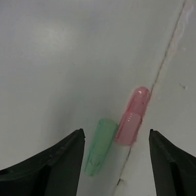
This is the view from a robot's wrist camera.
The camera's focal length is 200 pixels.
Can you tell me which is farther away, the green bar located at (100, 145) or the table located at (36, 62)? green bar
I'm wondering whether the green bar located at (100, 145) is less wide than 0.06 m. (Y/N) Y
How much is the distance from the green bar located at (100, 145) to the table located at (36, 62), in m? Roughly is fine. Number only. 0.13
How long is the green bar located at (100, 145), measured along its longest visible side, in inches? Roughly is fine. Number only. 3
